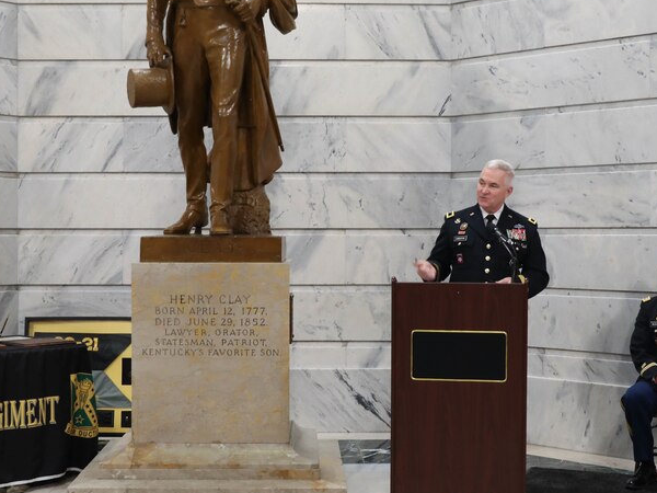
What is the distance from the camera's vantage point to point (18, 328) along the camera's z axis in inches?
336

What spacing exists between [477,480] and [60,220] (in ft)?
15.0

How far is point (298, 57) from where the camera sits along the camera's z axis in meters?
8.58

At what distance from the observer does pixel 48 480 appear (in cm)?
617

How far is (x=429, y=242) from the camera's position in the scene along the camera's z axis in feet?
28.4

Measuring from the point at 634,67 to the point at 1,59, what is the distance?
5097 millimetres

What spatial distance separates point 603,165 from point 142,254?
3774 mm

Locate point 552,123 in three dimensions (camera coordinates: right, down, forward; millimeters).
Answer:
(1757, -972, 8092)

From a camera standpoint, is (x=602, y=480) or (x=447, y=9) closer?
(x=602, y=480)

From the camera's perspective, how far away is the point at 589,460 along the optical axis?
747 centimetres

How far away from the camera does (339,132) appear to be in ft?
28.2

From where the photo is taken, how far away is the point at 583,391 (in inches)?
309

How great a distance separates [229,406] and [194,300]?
64 cm

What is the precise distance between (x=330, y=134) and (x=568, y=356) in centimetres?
264

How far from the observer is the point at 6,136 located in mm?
8412

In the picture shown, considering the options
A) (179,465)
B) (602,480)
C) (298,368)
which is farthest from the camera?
(298,368)

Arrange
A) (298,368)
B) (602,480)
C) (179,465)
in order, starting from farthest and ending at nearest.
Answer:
(298,368) > (602,480) > (179,465)

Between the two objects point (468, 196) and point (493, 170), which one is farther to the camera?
point (468, 196)

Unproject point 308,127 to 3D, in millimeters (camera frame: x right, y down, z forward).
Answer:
(-174, -1011, 8583)

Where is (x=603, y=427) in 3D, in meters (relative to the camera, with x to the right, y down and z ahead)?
(2.03, 1.34, 7.70)

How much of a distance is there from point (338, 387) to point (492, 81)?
9.27 ft

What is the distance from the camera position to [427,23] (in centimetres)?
864

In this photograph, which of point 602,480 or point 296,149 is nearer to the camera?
point 602,480
